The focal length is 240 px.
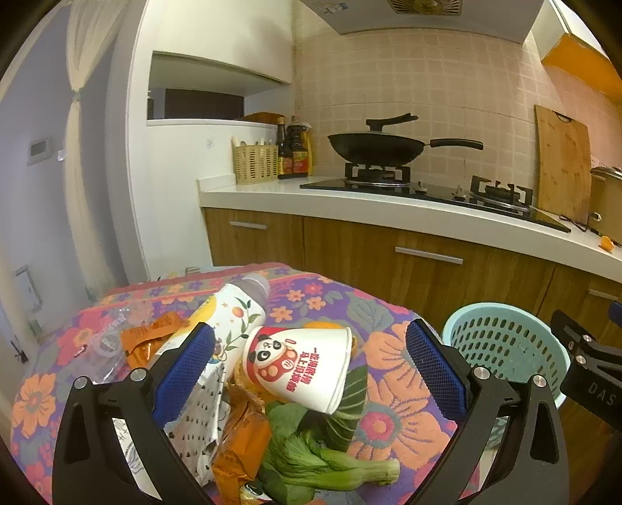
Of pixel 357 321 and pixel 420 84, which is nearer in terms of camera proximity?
pixel 357 321

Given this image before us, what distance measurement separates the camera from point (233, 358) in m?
0.177

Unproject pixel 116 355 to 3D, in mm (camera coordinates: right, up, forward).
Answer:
(-248, -125, 209)

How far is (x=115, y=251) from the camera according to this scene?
749mm

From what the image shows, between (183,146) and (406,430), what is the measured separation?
836mm

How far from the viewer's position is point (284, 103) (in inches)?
41.46

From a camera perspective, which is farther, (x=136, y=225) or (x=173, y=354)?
(x=136, y=225)

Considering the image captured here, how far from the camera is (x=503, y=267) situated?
1.192ft

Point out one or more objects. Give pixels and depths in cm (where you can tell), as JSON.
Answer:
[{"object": "dotted paper bag", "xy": [201, 420]}, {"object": "floral-cloth table", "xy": [389, 349], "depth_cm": 23.3}, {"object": "white bottle", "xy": [233, 314], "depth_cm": 20.7}]

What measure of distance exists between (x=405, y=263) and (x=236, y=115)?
123.9cm

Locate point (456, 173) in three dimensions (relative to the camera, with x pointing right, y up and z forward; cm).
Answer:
(60.0, 34.7, 80.4)

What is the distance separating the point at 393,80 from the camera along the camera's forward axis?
2.554 feet

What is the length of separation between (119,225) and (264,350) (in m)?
0.838

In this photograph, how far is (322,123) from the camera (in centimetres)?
101.9

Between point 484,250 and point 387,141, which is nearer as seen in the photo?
point 484,250

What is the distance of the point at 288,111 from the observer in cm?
106.2

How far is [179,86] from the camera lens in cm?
74.8

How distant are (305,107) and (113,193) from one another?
37.27 inches
